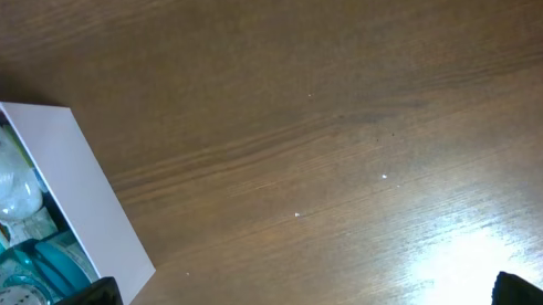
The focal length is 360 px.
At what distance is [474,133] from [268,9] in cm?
25.3

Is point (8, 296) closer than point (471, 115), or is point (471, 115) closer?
point (8, 296)

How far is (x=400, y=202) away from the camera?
378mm

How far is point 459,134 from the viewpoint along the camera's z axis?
37.2 centimetres

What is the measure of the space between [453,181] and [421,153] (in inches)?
1.92

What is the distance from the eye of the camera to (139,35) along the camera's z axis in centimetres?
36.7

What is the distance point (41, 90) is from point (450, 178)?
0.432 m

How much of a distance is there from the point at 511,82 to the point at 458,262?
0.204 meters

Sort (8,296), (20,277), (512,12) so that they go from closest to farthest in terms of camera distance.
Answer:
1. (8,296)
2. (20,277)
3. (512,12)

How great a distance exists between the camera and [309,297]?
38.7 centimetres

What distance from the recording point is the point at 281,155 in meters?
0.375

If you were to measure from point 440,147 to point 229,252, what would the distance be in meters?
0.252

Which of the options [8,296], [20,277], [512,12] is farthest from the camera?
[512,12]

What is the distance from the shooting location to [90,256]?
28.8 centimetres

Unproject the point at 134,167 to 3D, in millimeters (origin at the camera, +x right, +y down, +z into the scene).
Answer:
(-140, 16, 377)

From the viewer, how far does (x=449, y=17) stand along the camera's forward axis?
36.3cm

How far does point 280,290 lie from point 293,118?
0.611ft

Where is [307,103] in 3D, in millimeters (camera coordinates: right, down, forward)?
(38, -50, 371)

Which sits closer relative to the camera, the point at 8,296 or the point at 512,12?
the point at 8,296

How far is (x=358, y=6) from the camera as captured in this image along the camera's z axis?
363mm

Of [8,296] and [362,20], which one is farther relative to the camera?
[362,20]

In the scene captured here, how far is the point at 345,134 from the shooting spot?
37.3cm

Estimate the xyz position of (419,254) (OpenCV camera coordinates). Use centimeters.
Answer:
(16.4, 11.3, 38.2)
